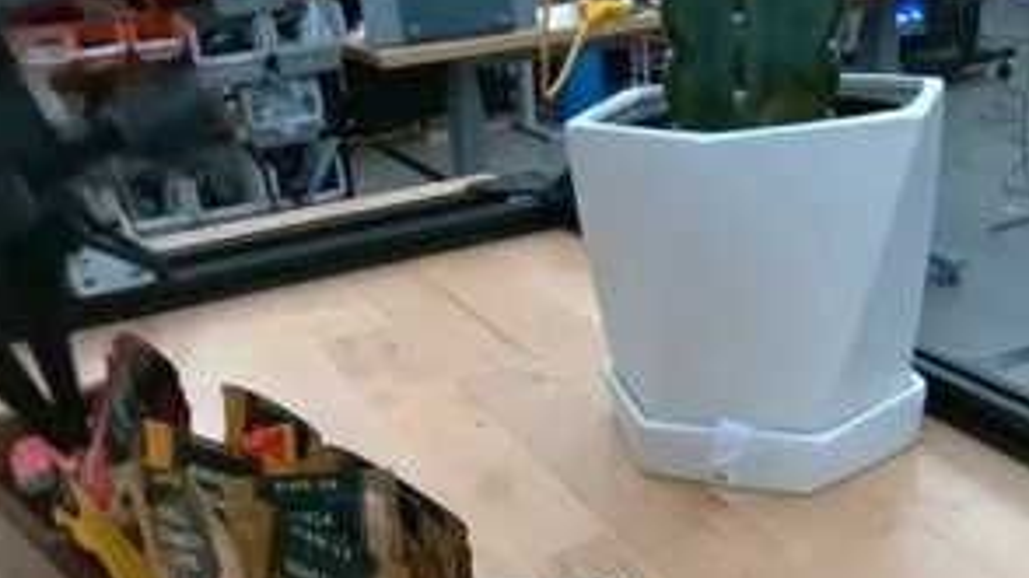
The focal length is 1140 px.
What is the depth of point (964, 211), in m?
3.487
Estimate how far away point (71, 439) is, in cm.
38.4
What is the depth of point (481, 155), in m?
2.487
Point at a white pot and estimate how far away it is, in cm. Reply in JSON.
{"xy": [757, 225], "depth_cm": 39.9}
